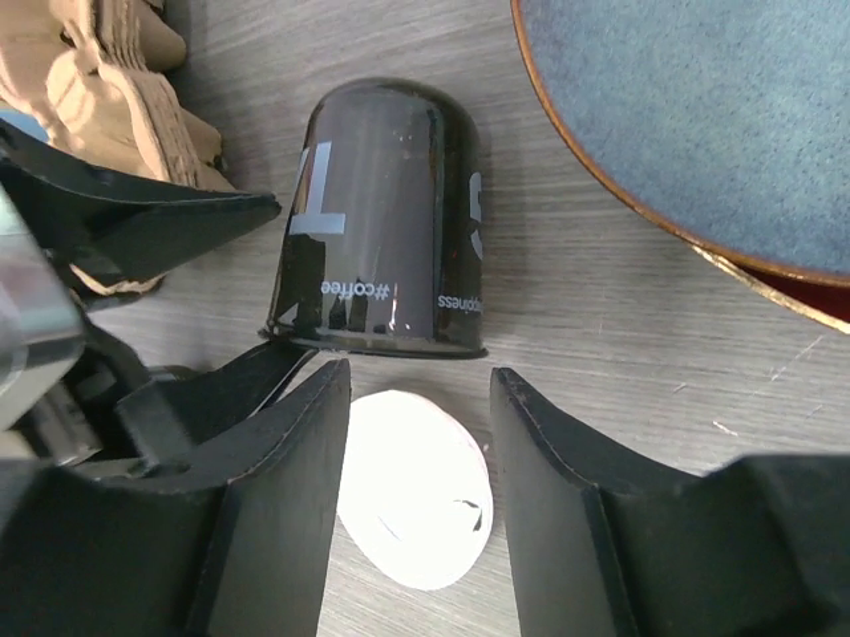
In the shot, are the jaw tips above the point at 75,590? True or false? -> True.
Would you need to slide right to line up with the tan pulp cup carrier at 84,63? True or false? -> False.
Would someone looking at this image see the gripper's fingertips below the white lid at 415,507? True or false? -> False.
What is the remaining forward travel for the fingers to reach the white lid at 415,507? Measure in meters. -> 0.01 meters.
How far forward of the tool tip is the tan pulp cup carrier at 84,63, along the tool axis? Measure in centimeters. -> 19 centimeters.
